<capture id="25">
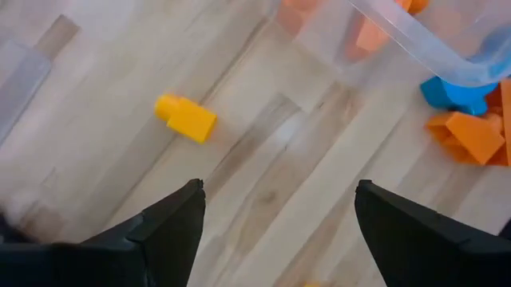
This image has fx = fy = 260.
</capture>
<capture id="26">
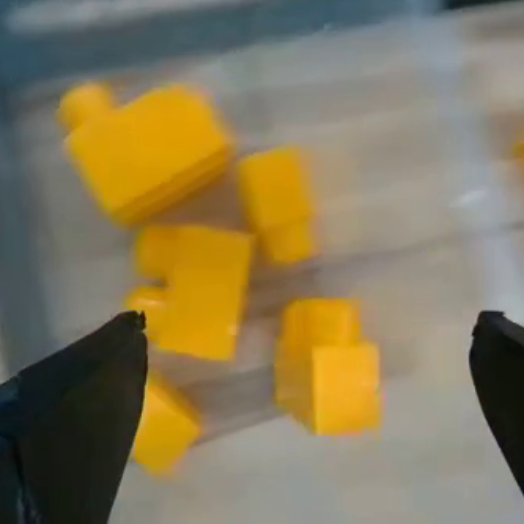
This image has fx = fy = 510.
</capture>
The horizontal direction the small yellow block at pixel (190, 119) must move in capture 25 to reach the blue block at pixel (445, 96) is right.
